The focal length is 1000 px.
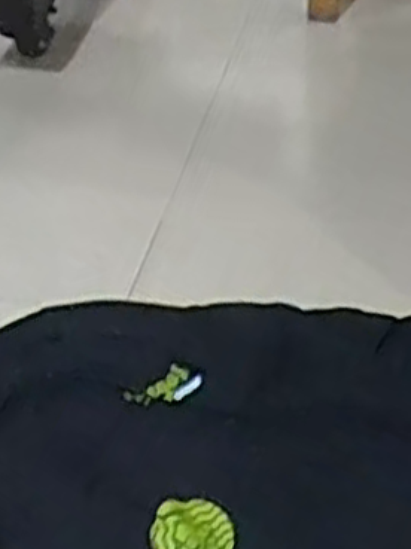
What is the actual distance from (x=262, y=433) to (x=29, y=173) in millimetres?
700

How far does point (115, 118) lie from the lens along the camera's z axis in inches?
54.10

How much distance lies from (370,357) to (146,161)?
56.4cm

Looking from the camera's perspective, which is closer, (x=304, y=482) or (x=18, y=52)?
(x=304, y=482)

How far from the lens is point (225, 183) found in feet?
4.207

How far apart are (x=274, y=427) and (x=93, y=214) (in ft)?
2.063

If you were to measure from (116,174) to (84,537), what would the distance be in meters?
0.728

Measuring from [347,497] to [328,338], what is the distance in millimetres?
167

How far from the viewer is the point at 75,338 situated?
94.9cm

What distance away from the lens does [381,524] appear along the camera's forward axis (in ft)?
2.698

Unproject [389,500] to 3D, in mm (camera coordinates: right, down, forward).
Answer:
(154, 190, 840)

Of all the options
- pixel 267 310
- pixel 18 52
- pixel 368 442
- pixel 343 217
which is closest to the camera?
pixel 368 442

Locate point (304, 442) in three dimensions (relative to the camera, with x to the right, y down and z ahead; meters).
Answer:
(0.085, 0.145, 0.864)

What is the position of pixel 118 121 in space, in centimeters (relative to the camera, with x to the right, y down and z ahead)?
(-11.9, -21.0, 137.5)

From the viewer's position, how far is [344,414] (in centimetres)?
88.6

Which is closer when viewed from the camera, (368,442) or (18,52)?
(368,442)

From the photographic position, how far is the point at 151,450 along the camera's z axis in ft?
2.749

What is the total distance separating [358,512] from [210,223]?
0.581 meters

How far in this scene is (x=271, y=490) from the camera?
82.6 cm

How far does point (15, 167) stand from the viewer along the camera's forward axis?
1435 mm

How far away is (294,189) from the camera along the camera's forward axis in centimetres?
121.9

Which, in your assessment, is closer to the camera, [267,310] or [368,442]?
[368,442]

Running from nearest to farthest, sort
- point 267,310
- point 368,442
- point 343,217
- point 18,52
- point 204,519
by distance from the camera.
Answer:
point 204,519 → point 368,442 → point 267,310 → point 343,217 → point 18,52
